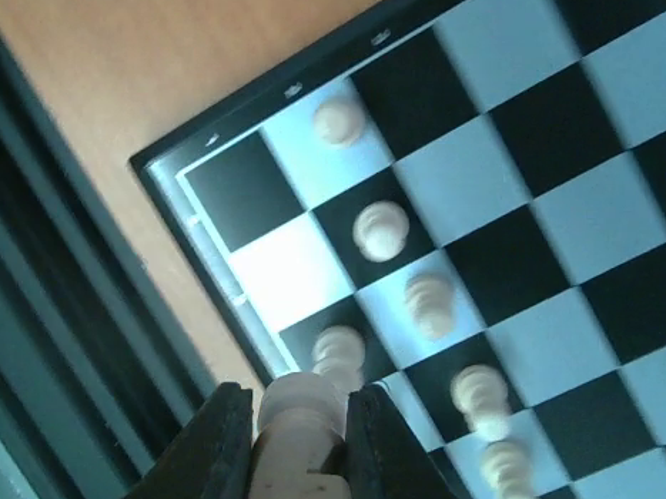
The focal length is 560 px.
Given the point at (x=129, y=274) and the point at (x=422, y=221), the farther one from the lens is the point at (x=129, y=274).
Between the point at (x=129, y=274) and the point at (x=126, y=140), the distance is 2.6 inches.
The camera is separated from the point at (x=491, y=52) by 6.7 inches.
